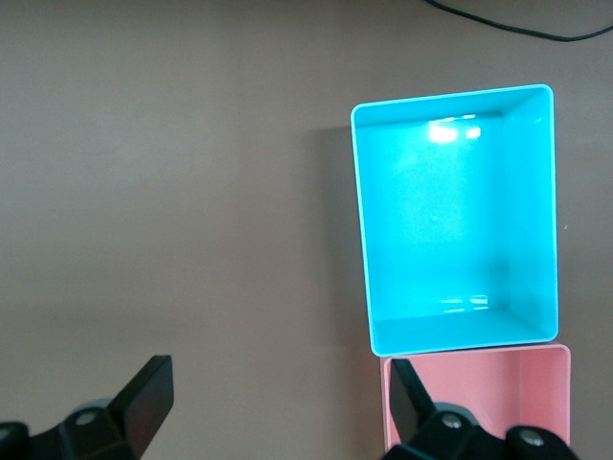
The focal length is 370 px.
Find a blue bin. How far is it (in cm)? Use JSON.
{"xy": [456, 168], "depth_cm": 54.7}
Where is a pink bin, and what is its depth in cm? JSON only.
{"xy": [511, 385], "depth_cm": 57.9}
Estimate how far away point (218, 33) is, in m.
0.53
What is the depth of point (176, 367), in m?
0.59
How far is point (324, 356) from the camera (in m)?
0.58
